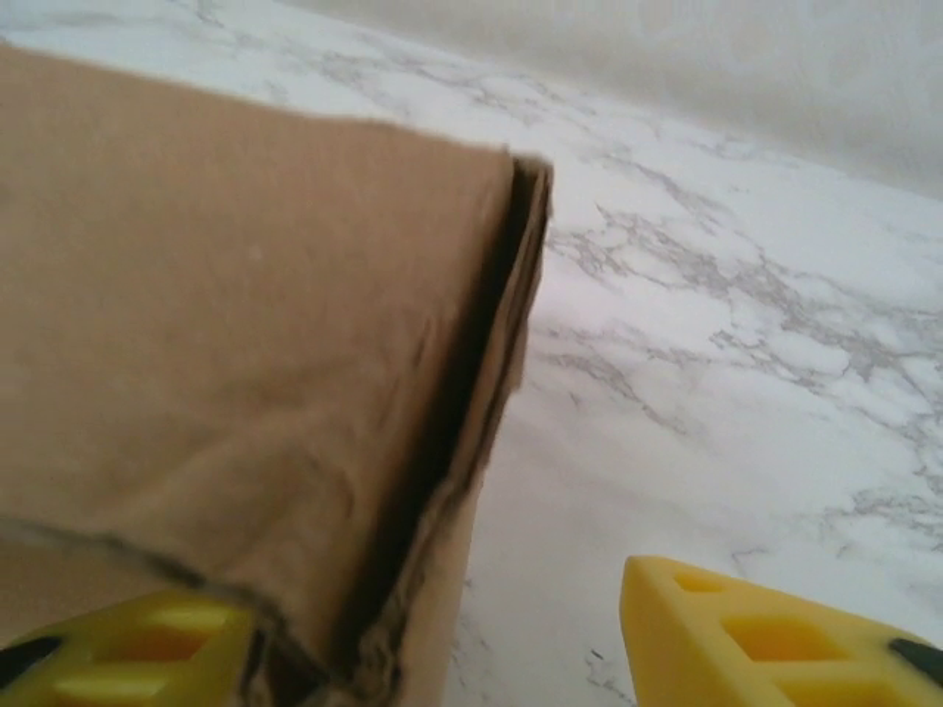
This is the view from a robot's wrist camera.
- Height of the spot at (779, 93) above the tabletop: 2.3 cm
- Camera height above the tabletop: 19.3 cm
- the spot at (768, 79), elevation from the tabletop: 3.0 cm
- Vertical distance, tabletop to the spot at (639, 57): 2.1 cm
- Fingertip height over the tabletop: 9.8 cm
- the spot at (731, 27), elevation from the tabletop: 5.4 cm
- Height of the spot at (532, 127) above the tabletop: 0.0 cm
